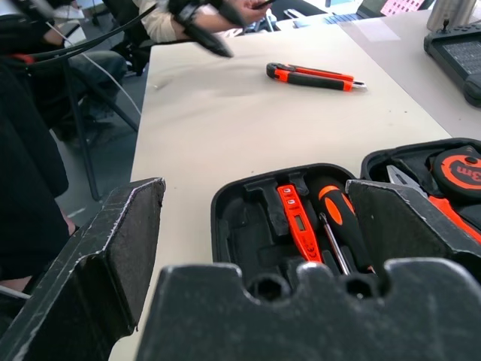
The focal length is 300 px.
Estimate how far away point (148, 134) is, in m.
0.397
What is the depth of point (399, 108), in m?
0.397
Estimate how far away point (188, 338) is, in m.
0.040
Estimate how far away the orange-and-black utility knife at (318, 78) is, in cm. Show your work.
Actual size ≈ 15.0 cm
Opposite edges: (266, 70), (366, 86)
Size in pixels = √((366 - 266)² + (86 - 70)²) = 101 px
Depth = focal length · actual size / size in pixels = 300 · 15.0 / 101 = 44.6 cm
